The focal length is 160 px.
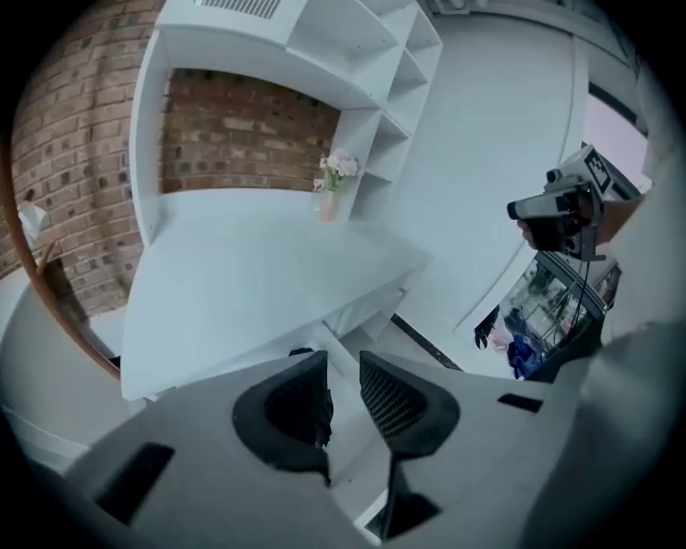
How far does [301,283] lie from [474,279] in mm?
1122

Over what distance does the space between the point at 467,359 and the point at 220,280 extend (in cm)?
158.4

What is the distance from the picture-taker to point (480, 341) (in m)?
0.918

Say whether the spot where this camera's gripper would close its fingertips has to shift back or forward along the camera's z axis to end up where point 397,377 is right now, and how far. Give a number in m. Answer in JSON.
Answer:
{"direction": "back", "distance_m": 0.042}

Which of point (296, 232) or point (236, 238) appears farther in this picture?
point (296, 232)

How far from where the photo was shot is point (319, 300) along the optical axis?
0.295 meters

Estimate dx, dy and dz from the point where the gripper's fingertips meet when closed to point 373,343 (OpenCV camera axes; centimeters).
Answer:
(21.1, 45.6, 100.5)

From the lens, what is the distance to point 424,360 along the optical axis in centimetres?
111.8

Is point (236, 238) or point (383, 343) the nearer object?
point (236, 238)

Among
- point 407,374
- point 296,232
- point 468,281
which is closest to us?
point 407,374

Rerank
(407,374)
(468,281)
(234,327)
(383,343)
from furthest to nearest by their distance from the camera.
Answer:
(383,343) > (468,281) > (234,327) > (407,374)

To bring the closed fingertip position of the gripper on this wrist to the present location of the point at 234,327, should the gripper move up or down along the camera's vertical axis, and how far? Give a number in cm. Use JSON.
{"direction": "down", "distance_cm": 2.3}

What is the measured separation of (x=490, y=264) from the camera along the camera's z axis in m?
0.815

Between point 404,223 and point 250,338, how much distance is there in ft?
3.940

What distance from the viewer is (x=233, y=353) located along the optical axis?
0.171m

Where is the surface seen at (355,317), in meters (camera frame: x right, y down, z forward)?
(0.031, 0.117, 0.419)

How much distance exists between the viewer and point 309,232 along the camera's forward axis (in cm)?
52.6

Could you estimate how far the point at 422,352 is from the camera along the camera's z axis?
1181 millimetres

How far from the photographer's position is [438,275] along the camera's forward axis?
42.18 inches

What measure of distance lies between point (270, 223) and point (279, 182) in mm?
314

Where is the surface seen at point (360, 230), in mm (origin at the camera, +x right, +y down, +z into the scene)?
(76, -194, 701)

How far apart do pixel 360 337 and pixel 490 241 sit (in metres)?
1.073

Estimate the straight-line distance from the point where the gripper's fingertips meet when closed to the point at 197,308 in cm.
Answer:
24.7

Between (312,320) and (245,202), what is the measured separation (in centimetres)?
56.1

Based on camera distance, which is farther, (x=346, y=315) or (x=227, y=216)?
(x=227, y=216)

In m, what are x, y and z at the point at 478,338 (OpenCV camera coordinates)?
(0.989, 0.473, 0.937)

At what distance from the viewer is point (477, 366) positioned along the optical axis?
961mm
